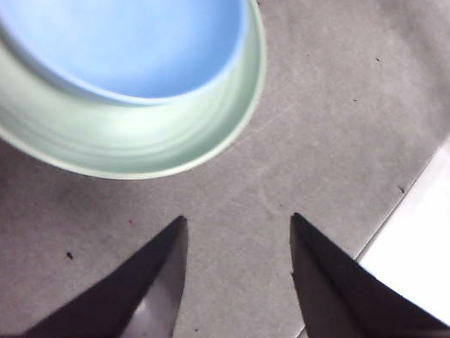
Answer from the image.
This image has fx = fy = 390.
Prompt: If the two vertical halves of the frame changed places, would the part of the bowl located at 106,4 be found to the right of the centre line?
(A) no
(B) yes
Response: B

Prompt: If the robot turns its camera a little to the right, does the plate located at 115,142 move toward the middle of the view?
(A) yes
(B) no
Response: B

Prompt: Would a gripper entering from the left border of the photo reach the plate located at 115,142 sooner than one entering from the right border?
(A) no
(B) yes
Response: B

